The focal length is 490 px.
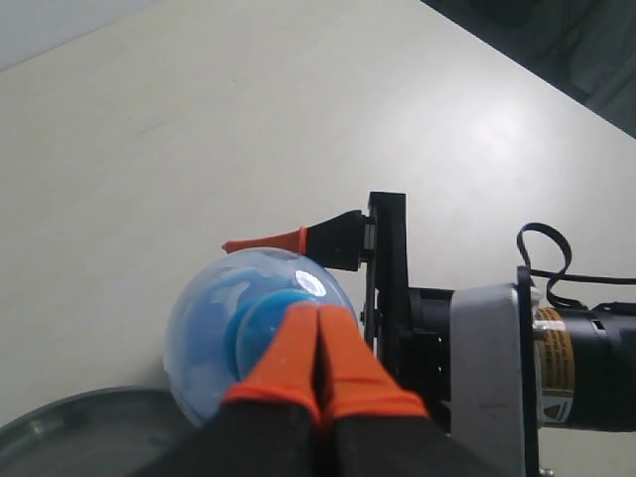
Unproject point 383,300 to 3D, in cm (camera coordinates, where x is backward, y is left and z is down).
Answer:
(-23.3, -3.2, 4.0)

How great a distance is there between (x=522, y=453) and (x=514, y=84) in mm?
560

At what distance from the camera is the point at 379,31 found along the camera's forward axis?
0.62 metres

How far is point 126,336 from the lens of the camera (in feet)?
1.18

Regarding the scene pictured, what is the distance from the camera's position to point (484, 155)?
0.55 metres

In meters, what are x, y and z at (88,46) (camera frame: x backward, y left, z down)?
(-0.493, 0.226, -0.170)

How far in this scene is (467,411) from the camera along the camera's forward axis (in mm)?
179

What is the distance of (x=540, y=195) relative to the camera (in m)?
0.54

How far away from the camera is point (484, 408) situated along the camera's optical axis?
0.574 feet

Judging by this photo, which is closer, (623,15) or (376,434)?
(376,434)

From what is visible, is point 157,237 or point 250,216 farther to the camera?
point 250,216

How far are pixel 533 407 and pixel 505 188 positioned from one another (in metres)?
0.40

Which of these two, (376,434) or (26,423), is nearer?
(376,434)

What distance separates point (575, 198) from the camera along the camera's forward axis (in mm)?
548

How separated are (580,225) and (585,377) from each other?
34.9cm

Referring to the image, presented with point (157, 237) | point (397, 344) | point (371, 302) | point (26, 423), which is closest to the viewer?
point (397, 344)

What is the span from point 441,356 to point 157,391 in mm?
212

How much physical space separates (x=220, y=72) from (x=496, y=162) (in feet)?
1.04

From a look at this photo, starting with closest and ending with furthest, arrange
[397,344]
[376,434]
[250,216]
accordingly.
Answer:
[376,434]
[397,344]
[250,216]

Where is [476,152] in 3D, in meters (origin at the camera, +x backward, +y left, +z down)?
(-0.549, -0.180, -0.071)

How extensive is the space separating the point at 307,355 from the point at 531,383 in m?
0.11

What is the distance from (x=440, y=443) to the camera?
6.8 cm

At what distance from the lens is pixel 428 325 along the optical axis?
221mm
